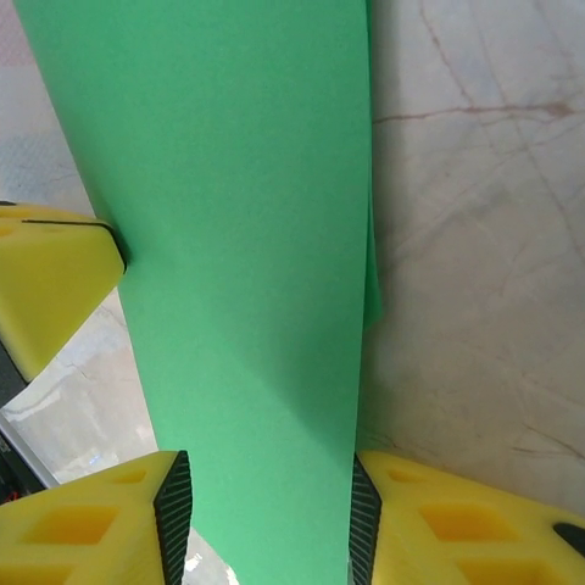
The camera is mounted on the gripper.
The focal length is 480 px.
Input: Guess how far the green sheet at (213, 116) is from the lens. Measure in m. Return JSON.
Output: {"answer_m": 0.089}
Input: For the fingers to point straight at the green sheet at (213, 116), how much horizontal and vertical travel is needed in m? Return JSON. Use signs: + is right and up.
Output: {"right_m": -0.010, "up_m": 0.063}
